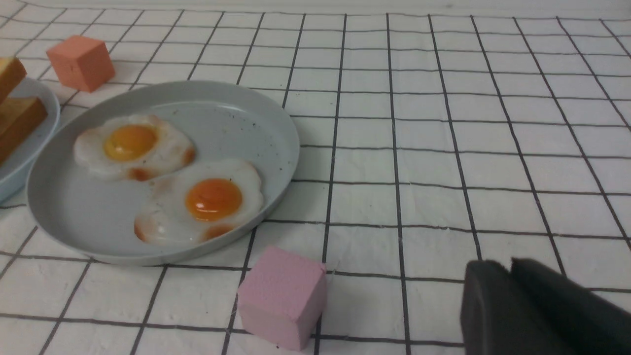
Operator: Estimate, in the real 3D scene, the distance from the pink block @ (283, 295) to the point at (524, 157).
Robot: Approx. 0.224 m.
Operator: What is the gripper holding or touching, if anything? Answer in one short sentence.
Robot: The gripper doesn't appear to be holding or touching anything.
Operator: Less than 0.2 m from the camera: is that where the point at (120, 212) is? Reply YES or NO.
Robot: NO.
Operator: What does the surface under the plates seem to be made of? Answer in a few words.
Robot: White tiles with dark lines
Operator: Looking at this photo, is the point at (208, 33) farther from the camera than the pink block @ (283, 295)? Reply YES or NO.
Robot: YES.
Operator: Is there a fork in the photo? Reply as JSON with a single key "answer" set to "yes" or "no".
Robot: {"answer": "no"}
